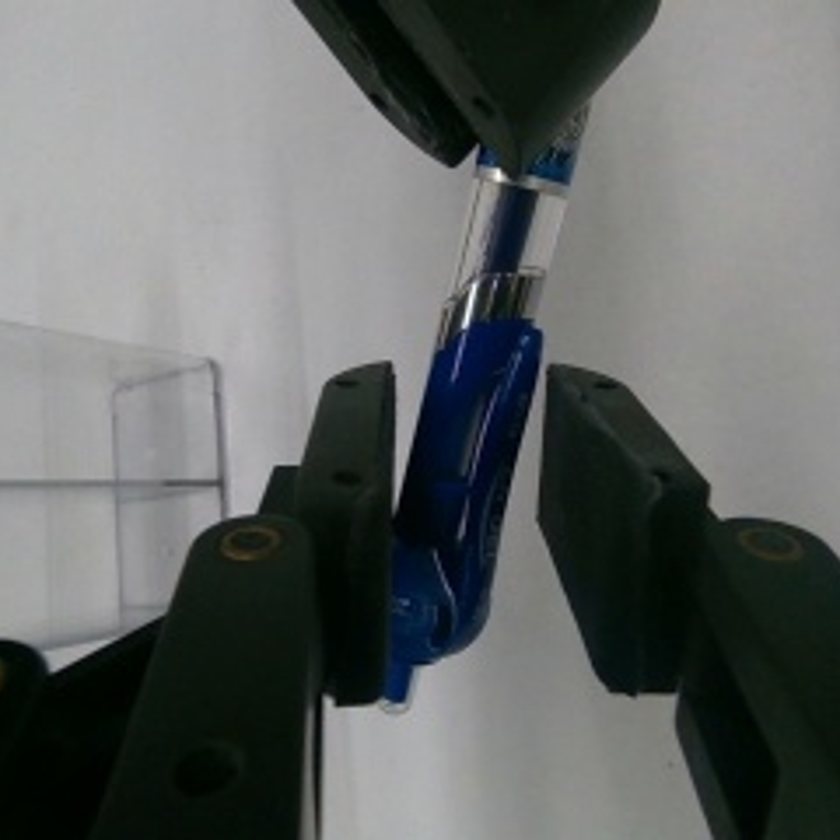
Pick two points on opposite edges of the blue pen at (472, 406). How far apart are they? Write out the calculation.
Real size ≈ 1.2 cm
Edges: (423, 396), (526, 417)
Apparent size = √((526 - 423)² + (417 - 396)²) = 105 px
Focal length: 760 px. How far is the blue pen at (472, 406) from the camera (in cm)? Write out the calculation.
Depth = focal length × real size / apparent size = 760 × 1.2 / 105 = 8.7 cm
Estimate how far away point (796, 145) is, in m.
0.164
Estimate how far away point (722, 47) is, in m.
0.174
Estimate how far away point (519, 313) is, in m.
0.085
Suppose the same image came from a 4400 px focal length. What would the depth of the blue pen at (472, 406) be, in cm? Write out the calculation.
Depth = focal length × real size / apparent size = 4400 × 1.2 / 105 = 50.3 cm
